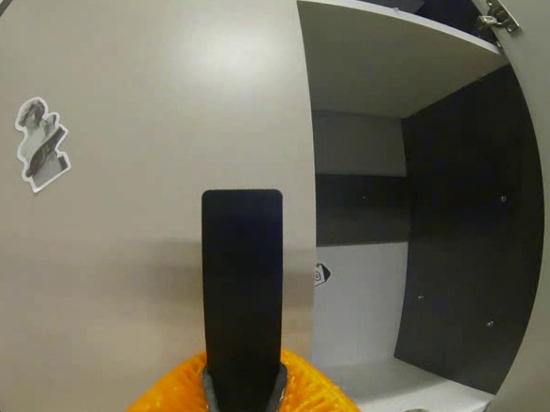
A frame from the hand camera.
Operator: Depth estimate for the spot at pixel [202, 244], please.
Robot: The image puts the spot at pixel [202, 244] at a depth of 9.4 cm.
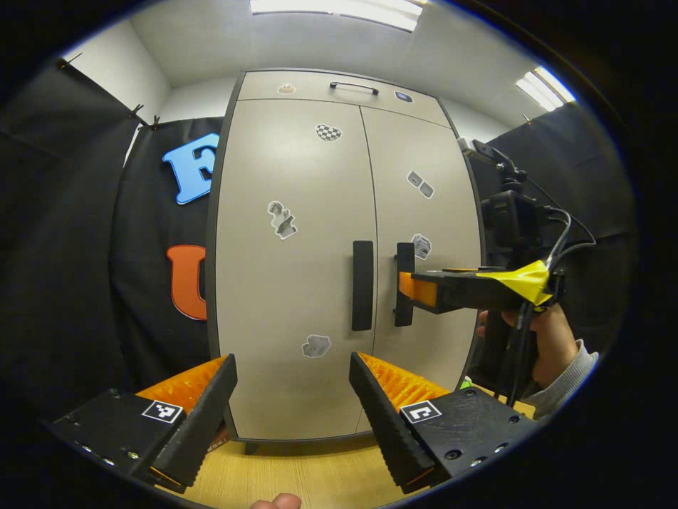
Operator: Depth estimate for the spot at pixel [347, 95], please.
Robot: The image puts the spot at pixel [347, 95] at a depth of 34.6 cm.
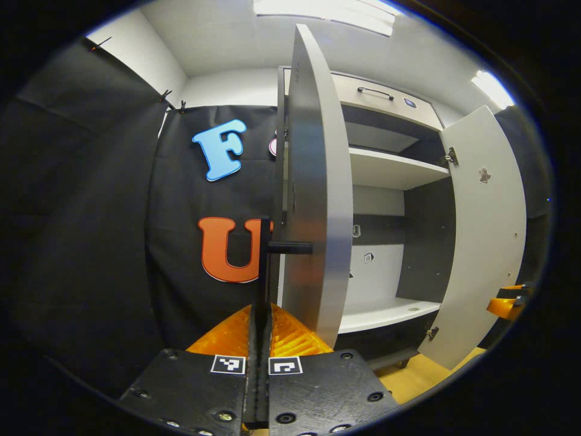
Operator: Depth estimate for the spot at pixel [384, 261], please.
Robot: The image puts the spot at pixel [384, 261] at a depth of 56.7 cm.
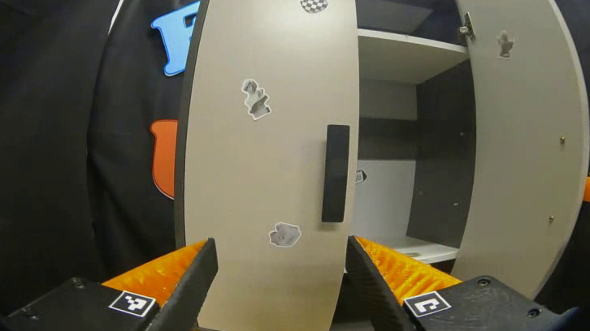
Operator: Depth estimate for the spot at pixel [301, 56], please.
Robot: The image puts the spot at pixel [301, 56] at a depth of 31.4 cm.
